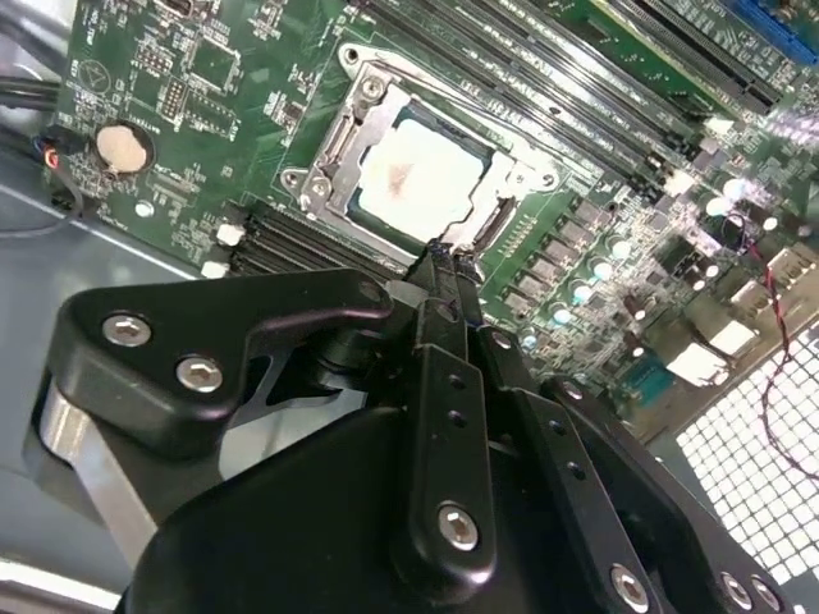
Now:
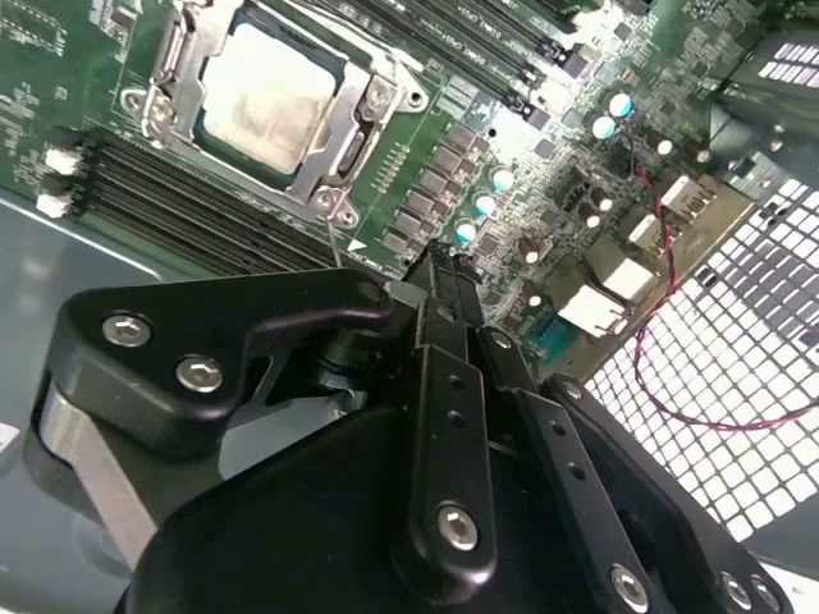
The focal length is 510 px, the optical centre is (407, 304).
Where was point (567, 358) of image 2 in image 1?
[664, 402]
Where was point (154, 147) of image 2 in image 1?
[305, 218]
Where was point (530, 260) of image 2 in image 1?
[638, 317]
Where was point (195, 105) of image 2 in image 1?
[352, 185]
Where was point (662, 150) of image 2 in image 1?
[767, 226]
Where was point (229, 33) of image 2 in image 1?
[393, 126]
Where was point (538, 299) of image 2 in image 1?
[641, 350]
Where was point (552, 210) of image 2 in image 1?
[657, 273]
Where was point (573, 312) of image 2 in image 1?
[680, 365]
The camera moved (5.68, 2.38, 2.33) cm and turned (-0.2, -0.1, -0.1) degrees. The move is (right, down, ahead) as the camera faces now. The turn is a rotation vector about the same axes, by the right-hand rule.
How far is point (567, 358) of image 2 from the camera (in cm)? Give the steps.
Match in image 1: (664, 402)
Lens distortion: small
Corrected for the turn = (664, 402) rotated by (0.2, 0.1, 0.1) degrees = (665, 401)
Disparity in x = 665 - 567 = 98 px
Pixels from centre = 665 - 407 = 258 px
Depth = (focal length * move right - pixels from centre * move ahead) / disparity = (510 * 5.68 - 258 * 2.33) / 98 = (2896.8 - 601.14) / 98 = 2295.66 / 98 = 23.4 cm
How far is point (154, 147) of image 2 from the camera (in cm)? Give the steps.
Match in image 1: (305, 218)
Lens distortion: small
Corrected for the turn = (305, 218) rotated by (0.2, 0.1, 0.1) degrees = (306, 216)
Disparity in x = 306 - 154 = 152 px
Pixels from centre = 306 - 407 = -101 px
Depth = (focal length * move right - pixels from centre * move ahead) / disparity = (510 * 5.68 - (-101) * 2.33) / 152 = (2896.8 - (-235.33)) / 152 = 3132.13 / 152 = 20.6 cm
